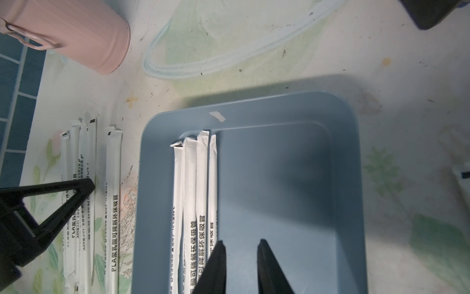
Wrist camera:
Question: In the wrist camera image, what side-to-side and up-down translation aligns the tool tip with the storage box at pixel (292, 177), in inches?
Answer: right by 2.0 inches / up by 0.0 inches

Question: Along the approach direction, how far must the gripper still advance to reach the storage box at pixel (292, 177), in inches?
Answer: approximately 2.5 inches

